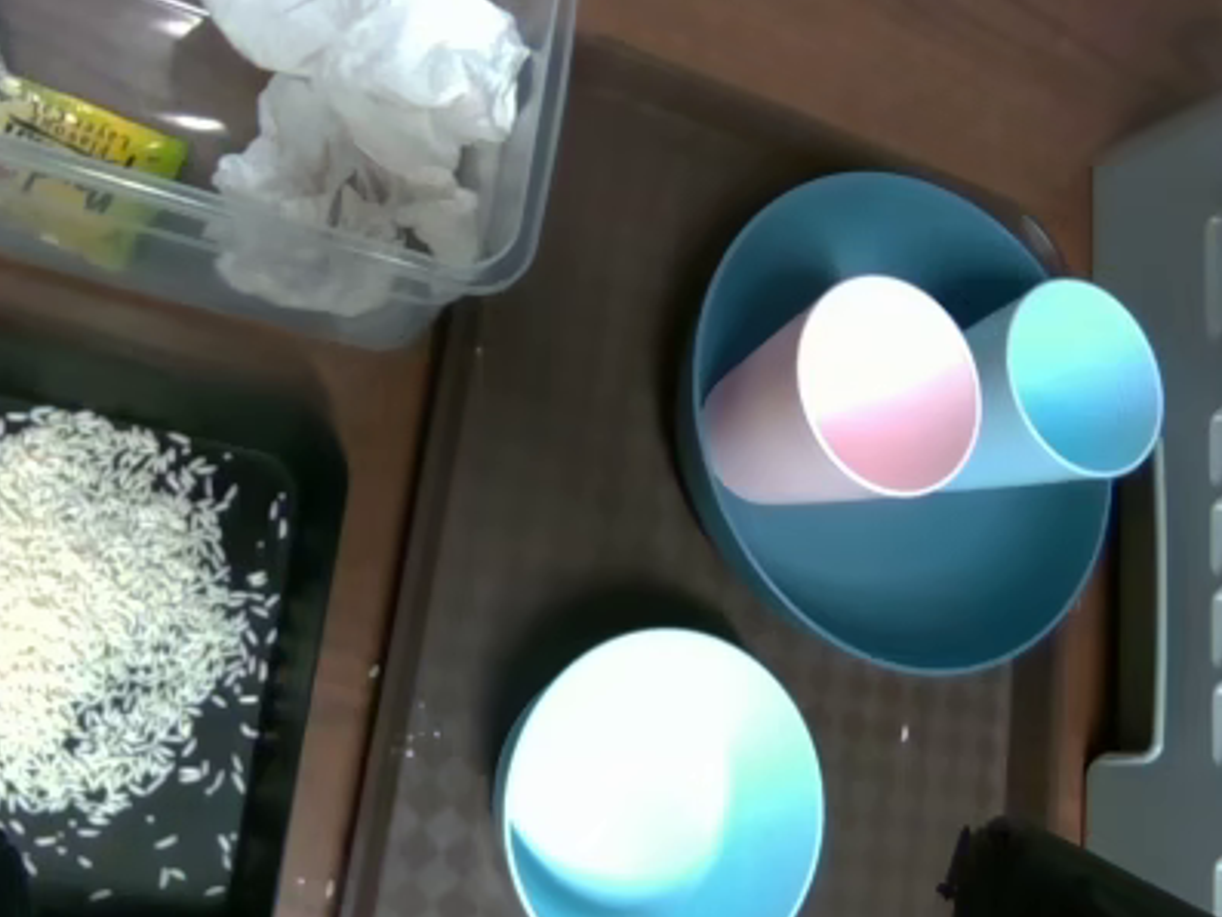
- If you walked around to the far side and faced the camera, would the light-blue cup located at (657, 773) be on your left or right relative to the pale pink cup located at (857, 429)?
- Right
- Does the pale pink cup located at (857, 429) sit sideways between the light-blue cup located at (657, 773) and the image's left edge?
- No
